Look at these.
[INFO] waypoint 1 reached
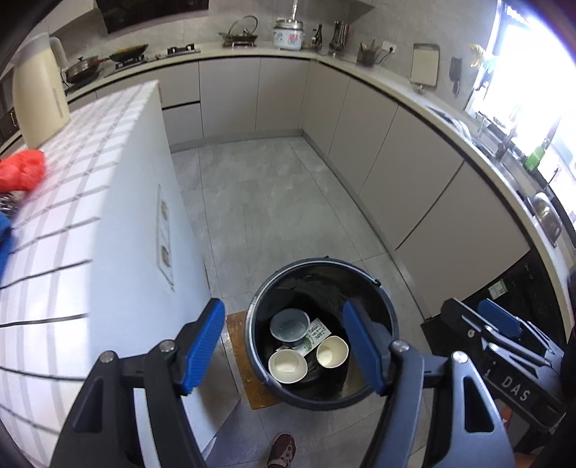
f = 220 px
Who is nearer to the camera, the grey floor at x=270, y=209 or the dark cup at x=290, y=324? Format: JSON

{"value": "dark cup"}

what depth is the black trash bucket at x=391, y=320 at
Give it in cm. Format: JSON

{"value_cm": 31.4}

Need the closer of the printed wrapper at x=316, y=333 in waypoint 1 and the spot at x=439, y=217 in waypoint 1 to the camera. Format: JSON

{"value": "printed wrapper at x=316, y=333 in waypoint 1"}

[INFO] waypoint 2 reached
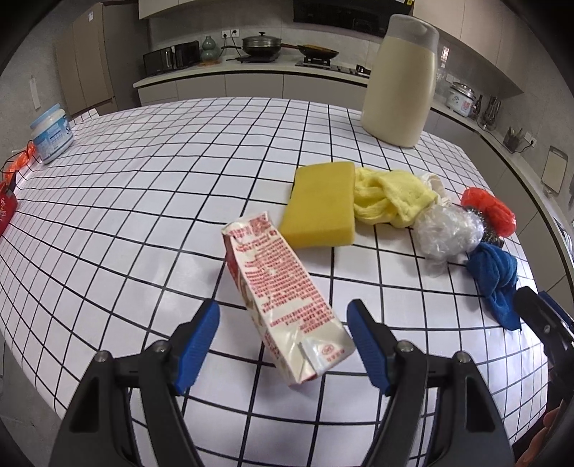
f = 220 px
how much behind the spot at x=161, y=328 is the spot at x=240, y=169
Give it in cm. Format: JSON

{"value_cm": 11.8}

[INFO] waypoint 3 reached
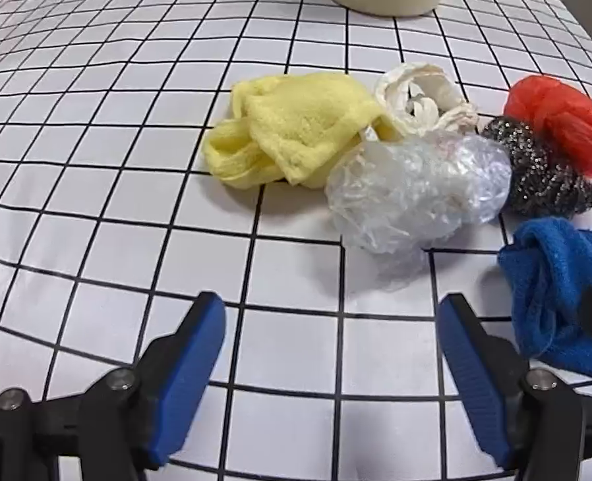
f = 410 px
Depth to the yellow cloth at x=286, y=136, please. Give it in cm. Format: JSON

{"value_cm": 18.5}

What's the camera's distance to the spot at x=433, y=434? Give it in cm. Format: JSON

{"value_cm": 15.1}

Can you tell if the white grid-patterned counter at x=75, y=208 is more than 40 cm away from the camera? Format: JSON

{"value": false}

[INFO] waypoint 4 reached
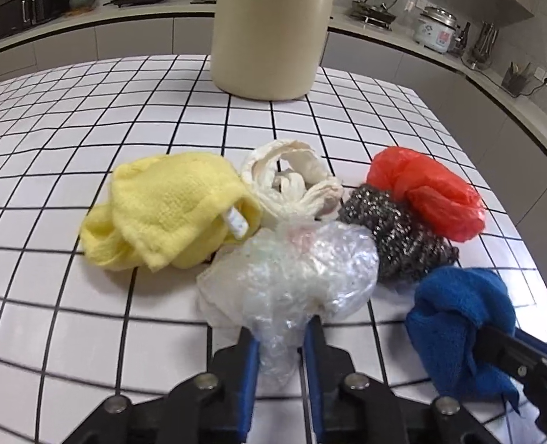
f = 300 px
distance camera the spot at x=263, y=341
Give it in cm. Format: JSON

{"value_cm": 10.4}

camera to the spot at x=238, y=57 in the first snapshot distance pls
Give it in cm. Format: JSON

{"value_cm": 107.3}

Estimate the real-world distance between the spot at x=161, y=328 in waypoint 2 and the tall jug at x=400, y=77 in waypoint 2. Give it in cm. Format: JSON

{"value_cm": 45.0}

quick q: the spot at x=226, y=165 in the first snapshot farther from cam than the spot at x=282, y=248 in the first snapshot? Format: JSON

{"value": true}

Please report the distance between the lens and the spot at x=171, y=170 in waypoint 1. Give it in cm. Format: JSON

{"value_cm": 53.1}

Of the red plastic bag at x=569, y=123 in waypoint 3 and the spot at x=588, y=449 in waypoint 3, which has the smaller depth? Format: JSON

{"value": "spot at x=588, y=449 in waypoint 3"}

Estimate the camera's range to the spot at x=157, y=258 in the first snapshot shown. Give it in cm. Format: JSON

{"value_cm": 28.3}

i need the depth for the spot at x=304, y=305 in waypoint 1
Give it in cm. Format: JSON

{"value_cm": 47.1}

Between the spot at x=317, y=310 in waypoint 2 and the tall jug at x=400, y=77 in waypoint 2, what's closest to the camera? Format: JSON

{"value": "spot at x=317, y=310 in waypoint 2"}

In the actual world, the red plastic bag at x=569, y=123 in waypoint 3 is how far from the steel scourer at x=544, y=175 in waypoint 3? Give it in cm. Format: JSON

{"value_cm": 3.2}

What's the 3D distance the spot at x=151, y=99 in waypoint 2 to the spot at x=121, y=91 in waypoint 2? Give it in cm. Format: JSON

{"value_cm": 33.4}

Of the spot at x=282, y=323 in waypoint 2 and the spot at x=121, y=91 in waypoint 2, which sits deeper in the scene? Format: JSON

{"value": "spot at x=121, y=91 in waypoint 2"}

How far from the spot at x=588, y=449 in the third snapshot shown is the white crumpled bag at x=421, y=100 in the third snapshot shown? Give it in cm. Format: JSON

{"value_cm": 21.8}

